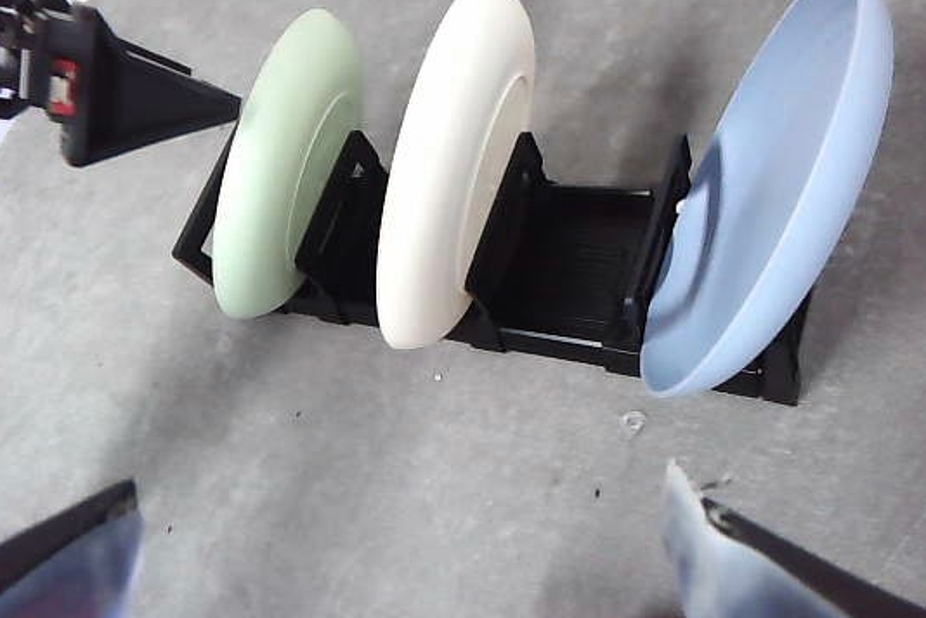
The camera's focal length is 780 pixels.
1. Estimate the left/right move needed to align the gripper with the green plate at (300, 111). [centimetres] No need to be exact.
Measured sideways from the fingers, the position of the green plate is 6 cm left.
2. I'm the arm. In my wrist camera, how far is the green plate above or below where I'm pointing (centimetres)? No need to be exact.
The up/down move of the end effector in its own frame that lines it up with the green plate is 4 cm up.
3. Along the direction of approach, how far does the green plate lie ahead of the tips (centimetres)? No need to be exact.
Counting only the direction the gripper points, the green plate is ahead of the jaw tips by 34 cm.
